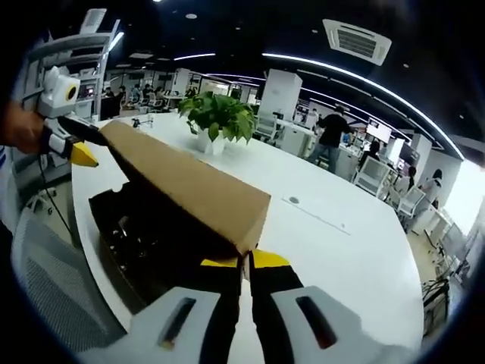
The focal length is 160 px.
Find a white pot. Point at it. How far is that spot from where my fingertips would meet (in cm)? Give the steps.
Where the fingertips would meet: pixel (256, 244), depth ≈ 12.8 cm
White pot: pixel (208, 147), depth ≈ 74.0 cm
Ahead = object depth - fingertip depth = 74.0 - 12.8 = 61.2 cm
Right of the fingertips ≈ -17.9 cm
Down from the fingertips ≈ -20.8 cm
Distance = √(ahead² + right² + down²) = √(61.2² + (-17.9)² + (-20.8)²) = 67.1 cm
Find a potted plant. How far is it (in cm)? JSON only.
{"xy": [221, 117], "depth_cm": 63.6}
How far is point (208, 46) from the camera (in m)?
3.657
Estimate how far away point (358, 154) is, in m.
2.576
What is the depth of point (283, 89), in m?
5.014
